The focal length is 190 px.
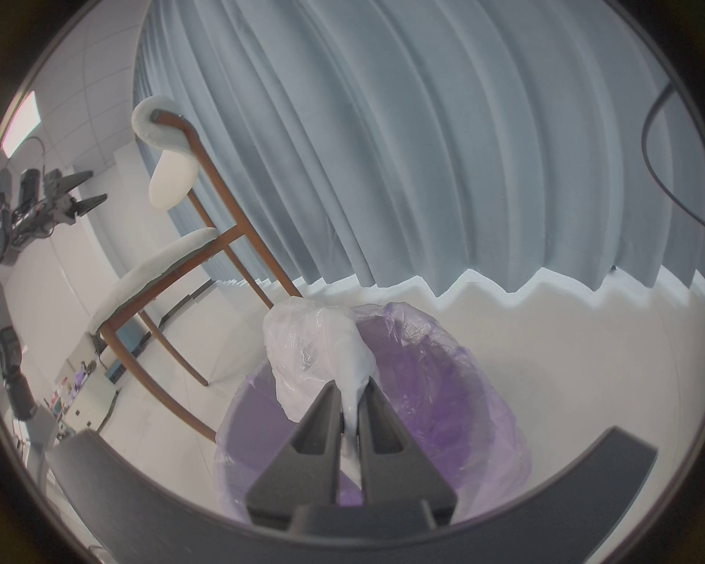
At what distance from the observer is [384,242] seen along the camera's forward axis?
20.70 inches

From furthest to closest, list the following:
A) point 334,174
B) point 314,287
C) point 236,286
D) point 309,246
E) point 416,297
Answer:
1. point 236,286
2. point 314,287
3. point 309,246
4. point 416,297
5. point 334,174

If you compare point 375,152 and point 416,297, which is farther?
point 416,297

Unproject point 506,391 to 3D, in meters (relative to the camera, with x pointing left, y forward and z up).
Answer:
(-0.262, 0.239, -0.184)

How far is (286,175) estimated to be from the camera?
548 mm

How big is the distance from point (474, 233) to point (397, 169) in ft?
0.817

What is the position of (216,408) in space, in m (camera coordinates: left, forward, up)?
(0.459, 0.480, -0.420)

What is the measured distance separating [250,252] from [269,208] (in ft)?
1.698

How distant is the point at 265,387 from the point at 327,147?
1.611 ft

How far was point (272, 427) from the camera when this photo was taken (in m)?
0.171

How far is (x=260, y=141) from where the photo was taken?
48.7cm

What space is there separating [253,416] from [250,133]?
0.734 metres

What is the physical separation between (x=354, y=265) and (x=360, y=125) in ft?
1.297

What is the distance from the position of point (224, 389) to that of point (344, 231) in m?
0.684

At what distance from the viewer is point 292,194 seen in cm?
58.2

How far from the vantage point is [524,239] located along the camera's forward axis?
0.963ft

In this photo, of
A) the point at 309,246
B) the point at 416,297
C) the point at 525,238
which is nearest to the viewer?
the point at 525,238

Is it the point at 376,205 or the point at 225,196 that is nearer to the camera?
the point at 225,196

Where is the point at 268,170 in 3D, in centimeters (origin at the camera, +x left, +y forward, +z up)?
(27.7, 54.4, 37.2)

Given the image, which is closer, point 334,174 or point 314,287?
point 334,174

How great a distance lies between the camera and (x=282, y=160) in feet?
1.705

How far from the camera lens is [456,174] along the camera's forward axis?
36.2 centimetres

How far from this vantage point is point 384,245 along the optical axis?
528mm
